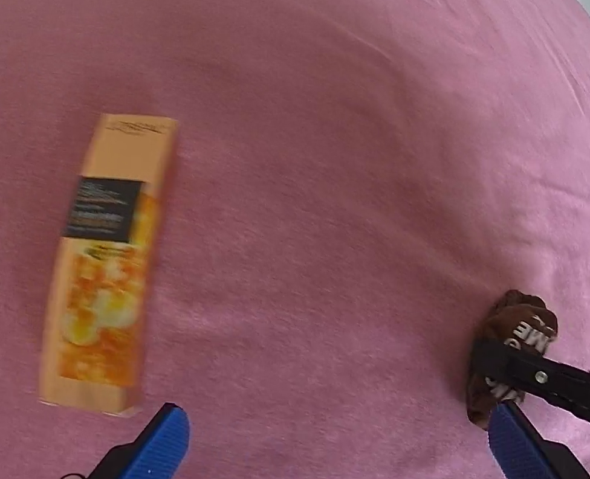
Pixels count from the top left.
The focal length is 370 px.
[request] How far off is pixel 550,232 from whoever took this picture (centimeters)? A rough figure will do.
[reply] About 23cm.
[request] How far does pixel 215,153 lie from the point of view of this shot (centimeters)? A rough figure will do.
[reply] It's 18cm away.
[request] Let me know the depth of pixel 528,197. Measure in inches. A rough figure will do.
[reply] I'd estimate 9in.
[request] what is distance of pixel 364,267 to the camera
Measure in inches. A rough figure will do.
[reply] Estimated at 7in.
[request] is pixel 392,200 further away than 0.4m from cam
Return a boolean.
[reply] false
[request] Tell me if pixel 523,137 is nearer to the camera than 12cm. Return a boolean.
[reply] false
